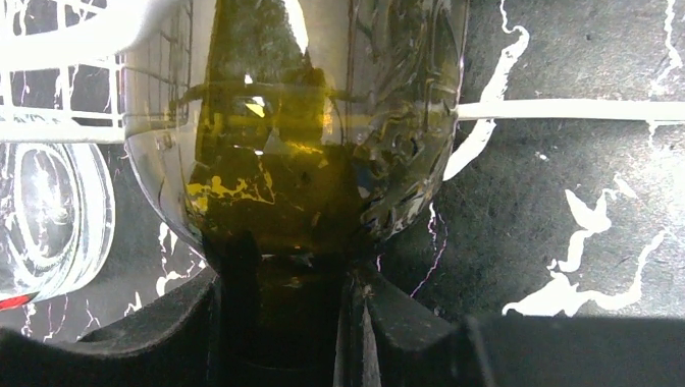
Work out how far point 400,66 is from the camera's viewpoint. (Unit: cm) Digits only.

8.9

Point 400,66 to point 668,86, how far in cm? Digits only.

7.3

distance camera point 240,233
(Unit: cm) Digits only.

9.3

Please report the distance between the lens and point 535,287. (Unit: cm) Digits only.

13.0

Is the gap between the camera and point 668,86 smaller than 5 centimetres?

No

